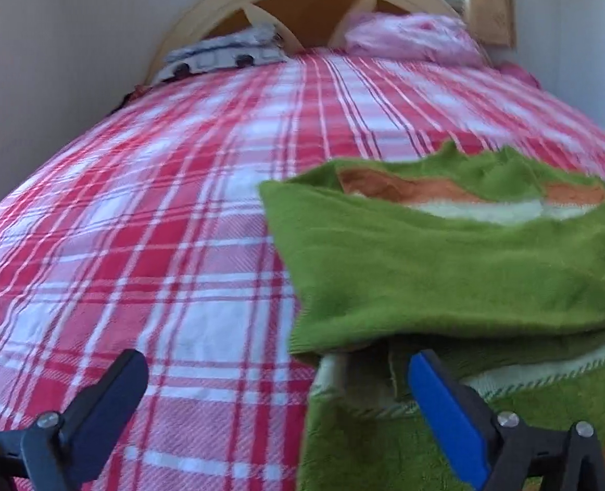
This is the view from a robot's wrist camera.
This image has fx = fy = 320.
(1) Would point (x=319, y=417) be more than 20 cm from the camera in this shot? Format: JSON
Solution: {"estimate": false}
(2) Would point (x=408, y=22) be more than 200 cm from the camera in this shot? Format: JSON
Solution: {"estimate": false}
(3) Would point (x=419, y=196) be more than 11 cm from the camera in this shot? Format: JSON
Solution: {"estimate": true}
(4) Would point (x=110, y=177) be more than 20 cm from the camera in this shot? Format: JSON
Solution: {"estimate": true}
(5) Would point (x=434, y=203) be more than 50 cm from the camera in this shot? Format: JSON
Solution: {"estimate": false}
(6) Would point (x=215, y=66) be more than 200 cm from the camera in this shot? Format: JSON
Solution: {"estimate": false}
